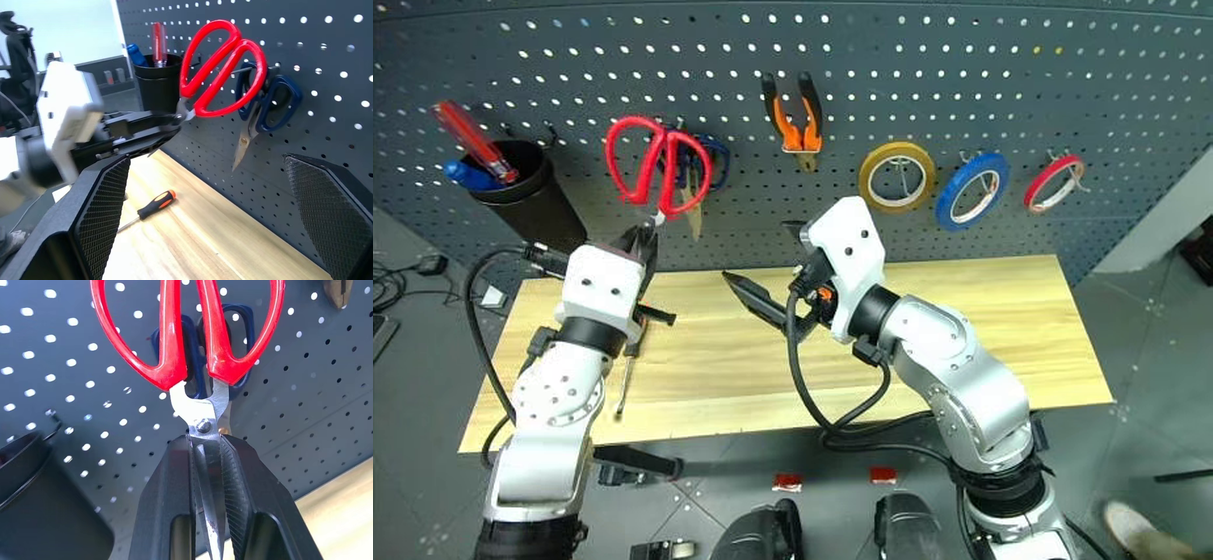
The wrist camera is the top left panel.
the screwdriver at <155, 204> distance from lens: 45.8 centimetres
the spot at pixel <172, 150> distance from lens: 60.3 centimetres
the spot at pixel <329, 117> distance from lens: 22.7 centimetres
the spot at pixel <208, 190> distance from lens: 49.5 centimetres
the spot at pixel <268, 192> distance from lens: 35.3 centimetres
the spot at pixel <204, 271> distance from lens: 34.4 centimetres
